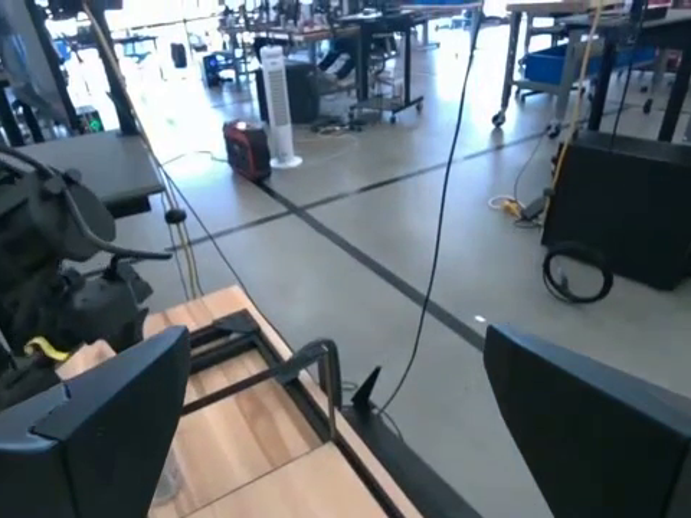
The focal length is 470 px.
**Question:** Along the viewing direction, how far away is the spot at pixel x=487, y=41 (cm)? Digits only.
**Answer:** 566

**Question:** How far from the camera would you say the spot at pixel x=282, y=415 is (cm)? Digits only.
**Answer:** 60

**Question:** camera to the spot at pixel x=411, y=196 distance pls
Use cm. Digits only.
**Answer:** 321

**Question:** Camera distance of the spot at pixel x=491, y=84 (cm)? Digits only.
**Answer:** 514

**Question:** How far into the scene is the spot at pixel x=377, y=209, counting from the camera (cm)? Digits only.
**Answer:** 306

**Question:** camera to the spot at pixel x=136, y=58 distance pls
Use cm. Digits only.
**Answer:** 449

